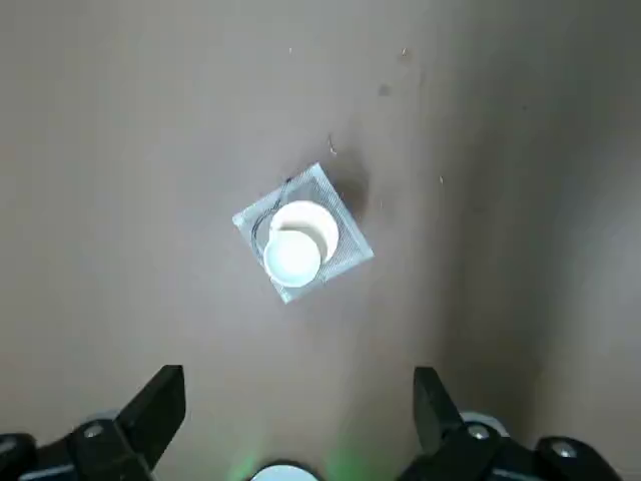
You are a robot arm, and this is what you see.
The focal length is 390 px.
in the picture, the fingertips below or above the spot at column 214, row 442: above
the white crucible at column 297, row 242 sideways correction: left by 2.4 cm
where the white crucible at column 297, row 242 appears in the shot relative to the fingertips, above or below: above
